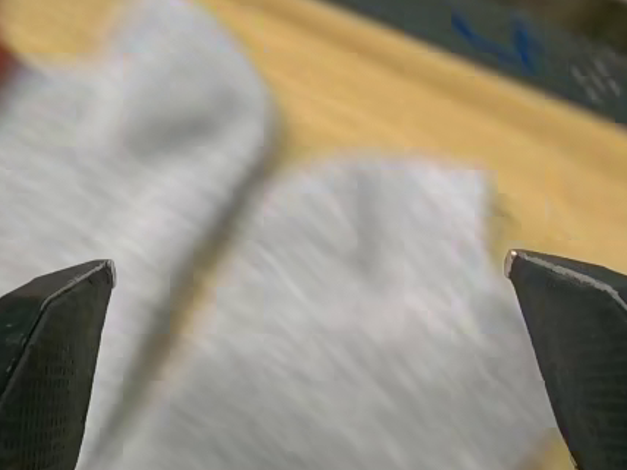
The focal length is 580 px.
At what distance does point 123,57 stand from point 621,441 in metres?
0.156

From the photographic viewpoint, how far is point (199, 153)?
15.8 cm

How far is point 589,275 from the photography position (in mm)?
86

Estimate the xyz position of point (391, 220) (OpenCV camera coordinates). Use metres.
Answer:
(0.020, -0.004, 0.154)

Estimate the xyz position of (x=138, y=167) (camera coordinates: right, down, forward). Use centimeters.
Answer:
(-4.9, -1.9, 15.6)

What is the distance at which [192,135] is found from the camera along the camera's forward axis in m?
0.160

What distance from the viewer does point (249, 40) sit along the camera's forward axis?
6.87 inches

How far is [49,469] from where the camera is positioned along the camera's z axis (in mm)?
74

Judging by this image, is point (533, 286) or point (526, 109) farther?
point (526, 109)

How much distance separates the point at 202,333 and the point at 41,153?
0.071 meters

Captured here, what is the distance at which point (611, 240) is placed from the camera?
0.516 ft

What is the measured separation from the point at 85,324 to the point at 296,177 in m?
0.080

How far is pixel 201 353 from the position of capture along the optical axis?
13.8 centimetres

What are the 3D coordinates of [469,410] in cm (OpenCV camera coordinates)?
(3.5, 4.0, 13.6)

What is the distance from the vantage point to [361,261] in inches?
5.87

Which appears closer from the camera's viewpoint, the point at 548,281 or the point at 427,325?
the point at 548,281

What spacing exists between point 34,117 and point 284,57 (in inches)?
3.02

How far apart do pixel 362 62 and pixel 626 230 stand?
8.7 centimetres

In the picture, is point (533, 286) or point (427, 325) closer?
point (533, 286)

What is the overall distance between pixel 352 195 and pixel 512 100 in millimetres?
58

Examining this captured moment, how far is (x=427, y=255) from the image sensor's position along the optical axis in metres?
0.151
